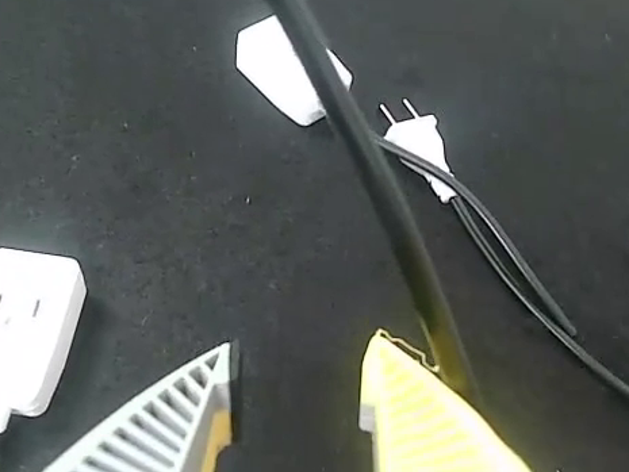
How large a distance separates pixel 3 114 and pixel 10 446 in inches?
5.42

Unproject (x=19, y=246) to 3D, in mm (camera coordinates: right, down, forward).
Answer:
(-109, 4, 220)

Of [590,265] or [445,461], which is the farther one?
[590,265]

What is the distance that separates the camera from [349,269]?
0.245 metres

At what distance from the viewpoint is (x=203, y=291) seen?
227 mm

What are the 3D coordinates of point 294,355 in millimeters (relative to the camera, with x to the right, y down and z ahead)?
(-7, 43, 221)

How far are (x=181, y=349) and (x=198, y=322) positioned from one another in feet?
0.039

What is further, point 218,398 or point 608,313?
point 608,313

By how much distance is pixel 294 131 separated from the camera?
277 millimetres

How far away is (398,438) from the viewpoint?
9.7cm

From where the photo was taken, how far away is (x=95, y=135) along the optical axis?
0.254 meters

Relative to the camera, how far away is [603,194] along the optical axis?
0.297 metres

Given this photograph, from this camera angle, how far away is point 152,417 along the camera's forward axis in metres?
0.100

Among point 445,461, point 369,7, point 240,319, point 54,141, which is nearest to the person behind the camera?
point 445,461

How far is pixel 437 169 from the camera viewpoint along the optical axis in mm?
269

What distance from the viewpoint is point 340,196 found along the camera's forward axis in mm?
264

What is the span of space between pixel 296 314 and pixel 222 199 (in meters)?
0.058

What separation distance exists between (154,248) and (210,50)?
0.112 meters

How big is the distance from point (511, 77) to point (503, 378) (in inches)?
6.49

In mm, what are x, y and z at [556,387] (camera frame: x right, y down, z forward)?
(90, 57, 238)

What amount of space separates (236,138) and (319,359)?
10.5cm

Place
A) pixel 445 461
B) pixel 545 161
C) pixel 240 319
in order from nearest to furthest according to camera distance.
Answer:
pixel 445 461
pixel 240 319
pixel 545 161

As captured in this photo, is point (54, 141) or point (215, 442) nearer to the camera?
point (215, 442)
